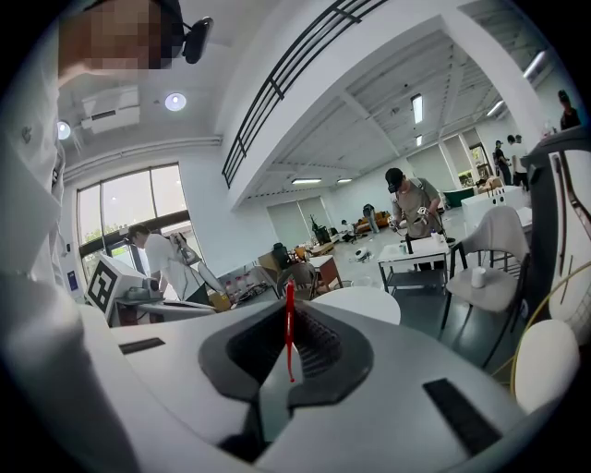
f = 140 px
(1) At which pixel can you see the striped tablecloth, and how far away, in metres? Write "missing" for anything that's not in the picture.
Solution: missing
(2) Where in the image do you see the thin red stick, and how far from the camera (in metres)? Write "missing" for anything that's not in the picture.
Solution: (x=289, y=334), 0.09 meters
